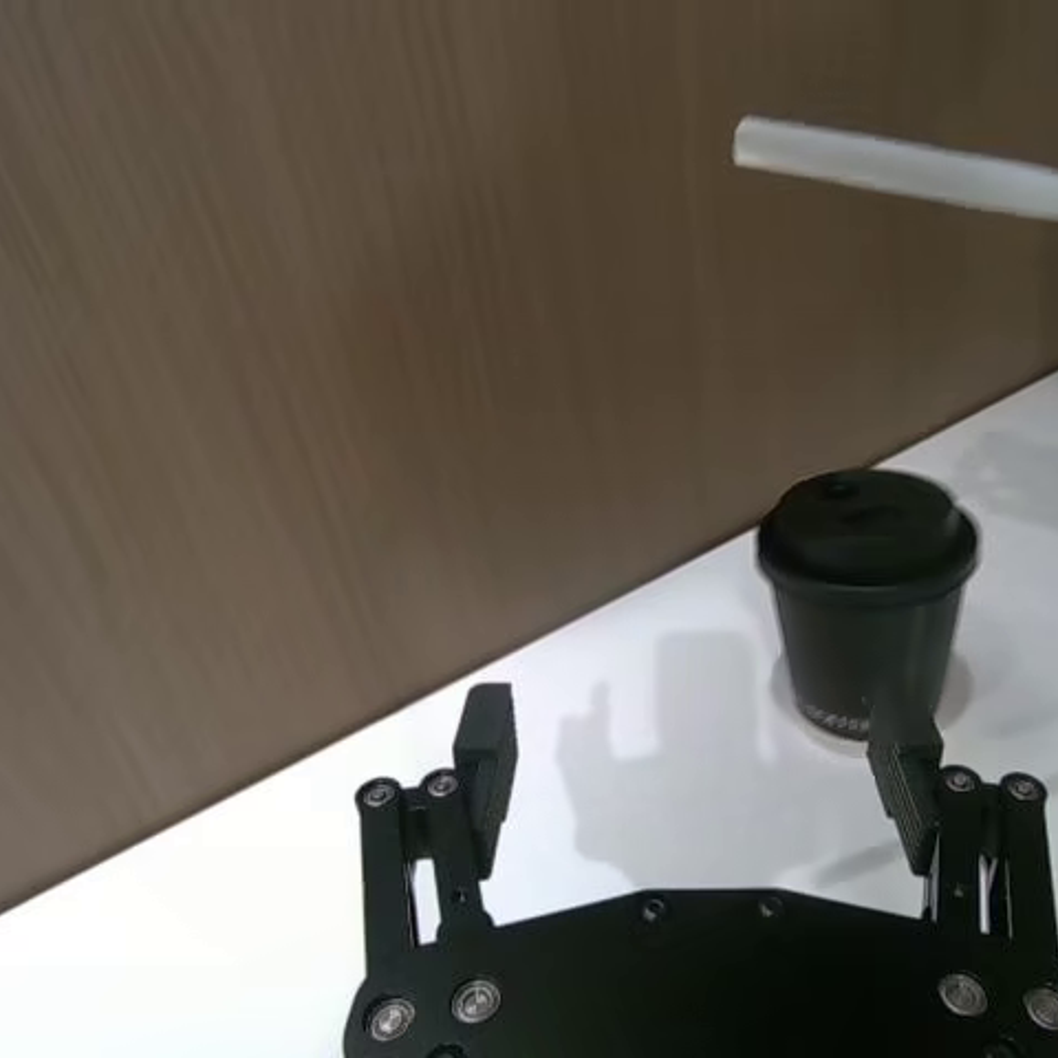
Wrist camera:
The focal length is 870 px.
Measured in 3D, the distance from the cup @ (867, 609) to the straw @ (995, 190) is 6.8 inches.
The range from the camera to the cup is 12.3 inches.
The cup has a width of 3.1 inches.
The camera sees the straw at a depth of 6.7 inches.
